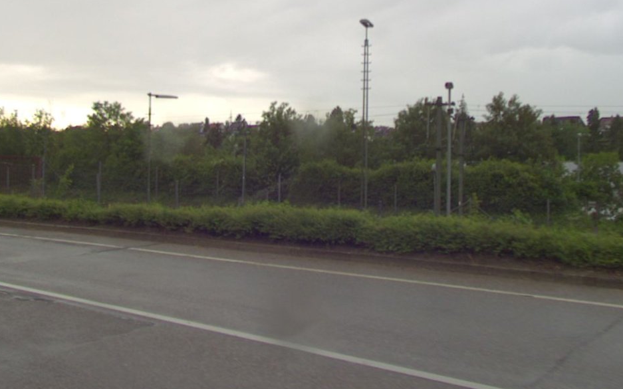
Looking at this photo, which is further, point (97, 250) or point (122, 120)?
point (122, 120)

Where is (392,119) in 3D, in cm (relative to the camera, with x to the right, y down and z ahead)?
(800, -728, 6621)

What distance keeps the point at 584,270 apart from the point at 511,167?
1851 inches

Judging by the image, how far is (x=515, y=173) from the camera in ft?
176

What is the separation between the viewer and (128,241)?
501 inches

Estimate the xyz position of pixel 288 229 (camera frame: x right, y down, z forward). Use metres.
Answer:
(-0.41, 0.58, 11.46)

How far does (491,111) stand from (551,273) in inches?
2231

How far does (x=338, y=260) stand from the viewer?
10.2m

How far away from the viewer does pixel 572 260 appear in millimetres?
8840

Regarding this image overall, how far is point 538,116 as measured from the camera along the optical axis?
6142 centimetres

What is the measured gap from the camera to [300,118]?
73.7 meters

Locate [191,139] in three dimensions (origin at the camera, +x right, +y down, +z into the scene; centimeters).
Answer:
(-1413, -629, 7695)

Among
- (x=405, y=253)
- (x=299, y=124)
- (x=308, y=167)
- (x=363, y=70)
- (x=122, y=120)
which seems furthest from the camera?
(x=122, y=120)

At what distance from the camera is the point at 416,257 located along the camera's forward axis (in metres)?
9.62

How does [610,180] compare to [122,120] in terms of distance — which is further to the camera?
[122,120]

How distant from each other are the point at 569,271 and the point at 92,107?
76.1 m

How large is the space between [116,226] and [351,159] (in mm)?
53811

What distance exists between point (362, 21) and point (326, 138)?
2993 centimetres

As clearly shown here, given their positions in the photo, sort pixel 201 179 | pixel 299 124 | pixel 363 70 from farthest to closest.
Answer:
pixel 299 124
pixel 201 179
pixel 363 70

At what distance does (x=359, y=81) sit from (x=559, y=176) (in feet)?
75.1

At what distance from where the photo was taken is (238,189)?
217 ft

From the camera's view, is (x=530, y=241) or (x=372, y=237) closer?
(x=530, y=241)

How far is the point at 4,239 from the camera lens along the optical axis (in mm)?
12948
